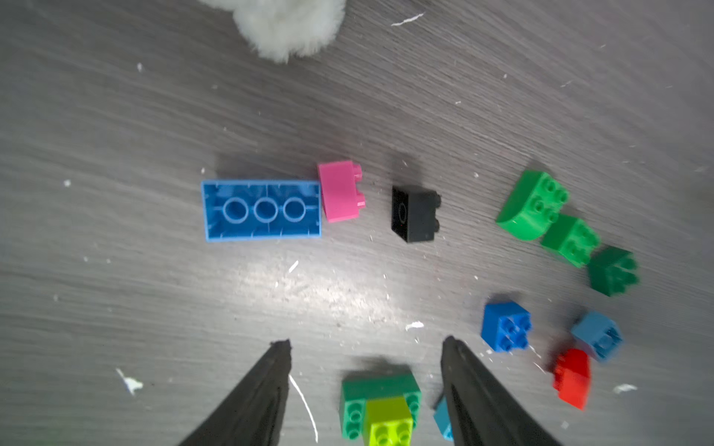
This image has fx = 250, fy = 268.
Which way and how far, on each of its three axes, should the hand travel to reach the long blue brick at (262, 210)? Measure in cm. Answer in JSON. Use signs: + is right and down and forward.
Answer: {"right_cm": -5.8, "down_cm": -2.5, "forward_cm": 6.8}
